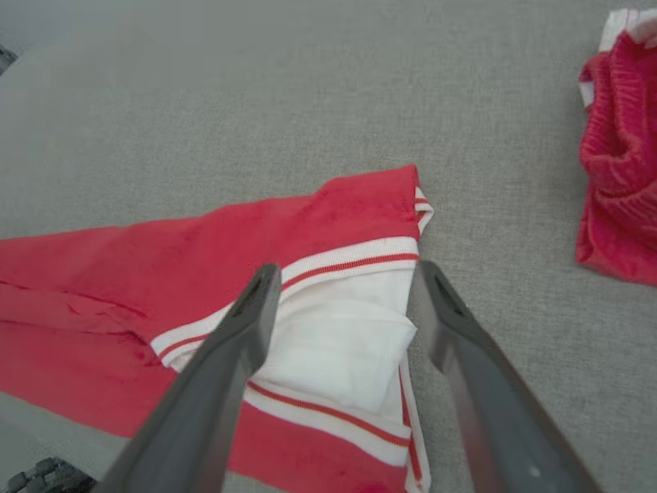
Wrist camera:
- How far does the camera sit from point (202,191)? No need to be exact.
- The camera is 26 centimeters from point (202,191).
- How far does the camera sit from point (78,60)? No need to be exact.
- The camera is 43 centimeters from point (78,60).
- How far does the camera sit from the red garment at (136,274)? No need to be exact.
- The camera is 24 centimeters from the red garment at (136,274).
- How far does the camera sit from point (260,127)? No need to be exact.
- The camera is 26 centimeters from point (260,127).
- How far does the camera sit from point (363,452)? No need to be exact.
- The camera is 16 centimeters from point (363,452).
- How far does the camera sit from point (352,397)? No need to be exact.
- The camera is 16 centimeters from point (352,397).
